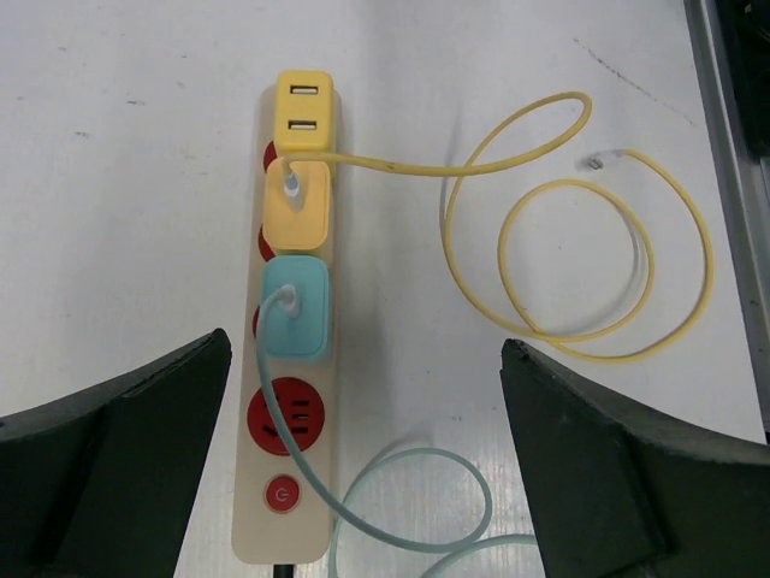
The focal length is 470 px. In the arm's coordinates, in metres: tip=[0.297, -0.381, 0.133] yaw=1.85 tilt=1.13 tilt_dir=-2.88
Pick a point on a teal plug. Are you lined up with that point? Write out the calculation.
Teal plug: pixel (297, 336)
Where the gripper would land if lowered vertically: (364, 376)
Error right in the image ≈ -0.028 m
Error up in the image ≈ 0.009 m
Image right, in the arm's axes = (cos(yaw), sin(yaw)) = (cos(1.85), sin(1.85)) = (-0.276, 0.961)
Image up, in the arm's axes = (-sin(yaw), cos(yaw)) = (-0.961, -0.276)
Move = error right × image right + error up × image up = -0.028 × (-0.276, 0.961) + 0.009 × (-0.961, -0.276) = (-0.001, -0.029) m
Goal = tip + move = (0.297, -0.381) + (-0.001, -0.029) = (0.296, -0.410) m
Length of the move = √((-0.001)² + (-0.029)²) = 0.029 m
Lined up (within 0.02 m)? 0.029 ≥ 0.02, so no
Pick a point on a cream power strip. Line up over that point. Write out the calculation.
Cream power strip: pixel (282, 520)
Where the gripper would land if lowered vertically: (364, 376)
Error right in the image ≈ -0.038 m
Error up in the image ≈ -0.069 m
Image right, in the arm's axes = (cos(yaw), sin(yaw)) = (cos(1.85), sin(1.85)) = (-0.276, 0.961)
Image up, in the arm's axes = (-sin(yaw), cos(yaw)) = (-0.961, -0.276)
Move = error right × image right + error up × image up = -0.038 × (-0.276, 0.961) + (-0.069) × (-0.961, -0.276) = (0.077, -0.017) m
Goal = tip + move = (0.297, -0.381) + (0.077, -0.017) = (0.374, -0.398) m
Length of the move = √(0.077² + (-0.017)²) = 0.079 m
Lined up to begin with (within 0.02 m)? 0.079 ≥ 0.02, so no
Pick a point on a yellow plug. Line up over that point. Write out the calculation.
Yellow plug: pixel (290, 229)
Where the gripper would land if lowered vertically: (364, 376)
Error right in the image ≈ -0.033 m
Error up in the image ≈ 0.054 m
Image right, in the arm's axes = (cos(yaw), sin(yaw)) = (cos(1.85), sin(1.85)) = (-0.276, 0.961)
Image up, in the arm's axes = (-sin(yaw), cos(yaw)) = (-0.961, -0.276)
Move = error right × image right + error up × image up = -0.033 × (-0.276, 0.961) + 0.054 × (-0.961, -0.276) = (-0.043, -0.047) m
Goal = tip + move = (0.297, -0.381) + (-0.043, -0.047) = (0.254, -0.428) m
Length of the move = √((-0.043)² + (-0.047)²) = 0.064 m
Lined up to begin with (within 0.02 m)? 0.064 ≥ 0.02, so no
